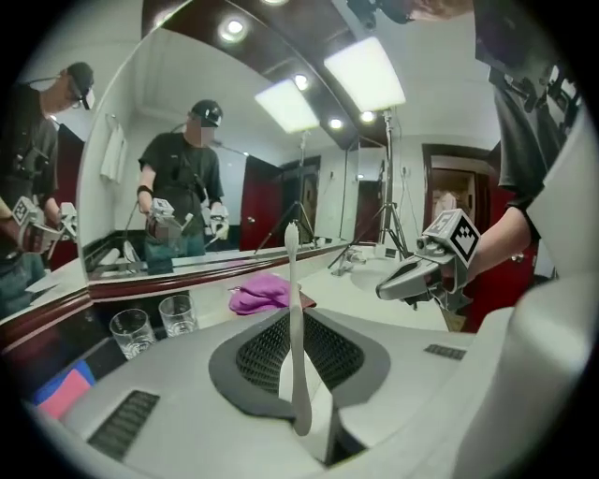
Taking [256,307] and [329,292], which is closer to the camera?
[256,307]

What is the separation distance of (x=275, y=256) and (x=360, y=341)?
0.481 metres

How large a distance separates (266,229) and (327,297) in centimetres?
170.4

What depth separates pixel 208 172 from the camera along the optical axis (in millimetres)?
775

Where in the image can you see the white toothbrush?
[295,318]

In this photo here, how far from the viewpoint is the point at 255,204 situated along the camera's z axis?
187.3 cm

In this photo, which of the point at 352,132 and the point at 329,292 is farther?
the point at 352,132

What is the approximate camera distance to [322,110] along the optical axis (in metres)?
0.874

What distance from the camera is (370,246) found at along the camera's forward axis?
1.234 meters

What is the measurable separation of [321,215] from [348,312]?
1361 mm

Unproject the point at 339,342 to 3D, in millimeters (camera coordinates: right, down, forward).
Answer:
(23, 55, 61)

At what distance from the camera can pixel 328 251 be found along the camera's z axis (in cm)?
83.5

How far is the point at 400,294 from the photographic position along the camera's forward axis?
17.7 cm

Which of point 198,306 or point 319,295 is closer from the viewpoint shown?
point 198,306

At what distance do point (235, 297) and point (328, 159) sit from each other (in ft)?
5.864

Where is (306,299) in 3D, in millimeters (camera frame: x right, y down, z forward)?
(33, 170, 362)

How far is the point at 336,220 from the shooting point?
1.583 m

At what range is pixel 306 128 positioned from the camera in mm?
918
